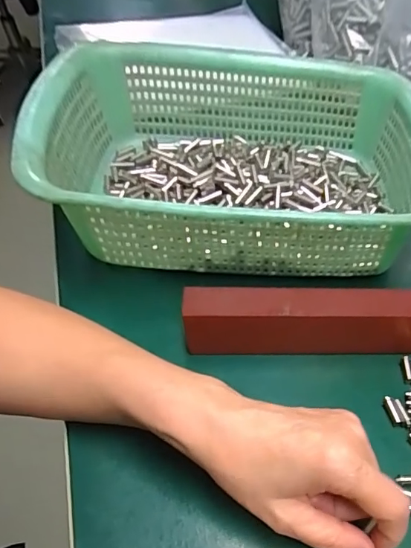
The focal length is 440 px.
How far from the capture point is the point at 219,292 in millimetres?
308

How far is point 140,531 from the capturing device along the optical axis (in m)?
0.221

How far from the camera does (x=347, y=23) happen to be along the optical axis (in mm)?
575

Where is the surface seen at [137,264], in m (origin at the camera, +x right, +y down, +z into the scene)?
(-0.046, 0.002, 0.372)

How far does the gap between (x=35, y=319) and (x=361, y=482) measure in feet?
0.691

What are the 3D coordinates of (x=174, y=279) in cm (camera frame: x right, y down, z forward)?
(-2.0, 1.3, 37.7)

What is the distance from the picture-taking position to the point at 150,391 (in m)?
0.232

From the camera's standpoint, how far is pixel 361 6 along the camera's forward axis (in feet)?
1.872

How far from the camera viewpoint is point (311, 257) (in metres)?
0.348

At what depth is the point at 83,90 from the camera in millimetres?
457

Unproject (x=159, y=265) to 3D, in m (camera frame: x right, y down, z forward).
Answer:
(-0.030, 0.003, 0.371)

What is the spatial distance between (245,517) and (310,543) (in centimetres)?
4.7

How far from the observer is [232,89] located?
0.487m

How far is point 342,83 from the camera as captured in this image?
0.467 metres
